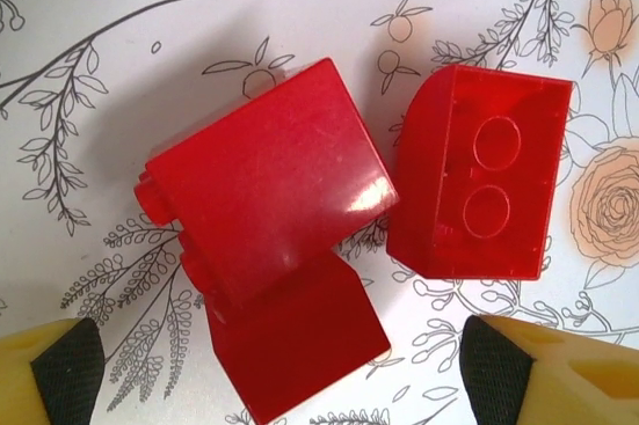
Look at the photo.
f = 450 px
**In which lateral direction, left or right, does the red lego at [483, 131] sit relative to the gripper?**
Pretty sure it's right.

**As viewed from the wrist camera, by how much is the red lego at [483, 131] above or below the gripper's line?**
Approximately 35 mm up.

**From the fingertips, how far forward (along the gripper axis) is the red lego at [483, 131]?**
The red lego at [483, 131] is 29 mm ahead.

